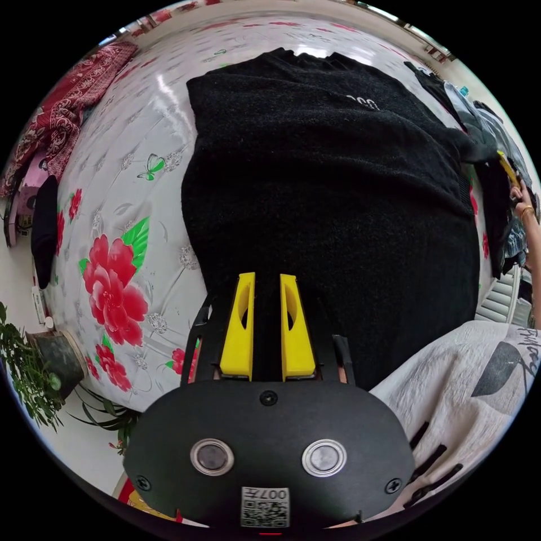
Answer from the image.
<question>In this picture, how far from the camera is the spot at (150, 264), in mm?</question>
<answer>159 millimetres</answer>
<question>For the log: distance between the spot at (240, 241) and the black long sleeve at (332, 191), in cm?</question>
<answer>10.8 centimetres</answer>
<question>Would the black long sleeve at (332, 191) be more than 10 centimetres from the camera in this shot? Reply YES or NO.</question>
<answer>YES</answer>
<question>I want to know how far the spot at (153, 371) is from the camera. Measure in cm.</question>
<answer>17.8 centimetres</answer>
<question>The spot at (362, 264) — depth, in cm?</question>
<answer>15.8 centimetres</answer>
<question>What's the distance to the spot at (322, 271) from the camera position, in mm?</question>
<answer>158 millimetres</answer>
